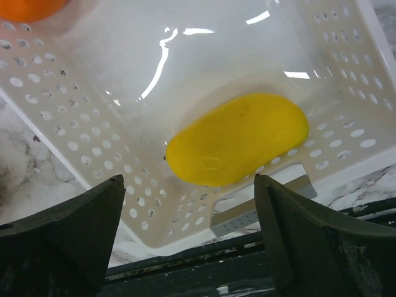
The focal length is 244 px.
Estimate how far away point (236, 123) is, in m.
0.186
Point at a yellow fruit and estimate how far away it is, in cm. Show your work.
Location: (238, 138)
Opposite edges: (178, 176), (293, 103)
Size in the image = √((293 − 178)² + (176 − 103)²) = 136 px
Actual size ≈ 11.3 cm
Distance from the camera = focal length × actual size ÷ size in the image = 244 × 11.3 ÷ 136 = 20.3 cm
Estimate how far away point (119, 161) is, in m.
0.226
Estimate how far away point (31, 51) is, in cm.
19.7
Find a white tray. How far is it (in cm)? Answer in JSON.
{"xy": [93, 142], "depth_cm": 21.0}
